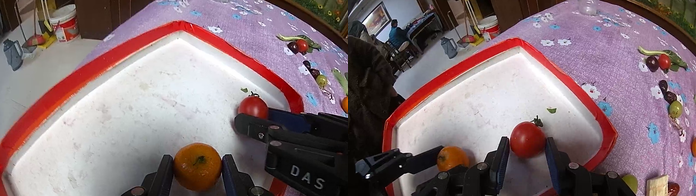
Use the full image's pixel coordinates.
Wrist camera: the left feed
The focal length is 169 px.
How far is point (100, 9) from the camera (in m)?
1.020
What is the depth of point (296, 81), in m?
0.252
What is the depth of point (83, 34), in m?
1.235
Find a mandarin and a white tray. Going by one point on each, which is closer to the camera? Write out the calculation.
Mandarin: pixel (197, 166), depth ≈ 10.4 cm
White tray: pixel (109, 106), depth ≈ 14.5 cm
Depths: 10.4 < 14.5
Answer: mandarin
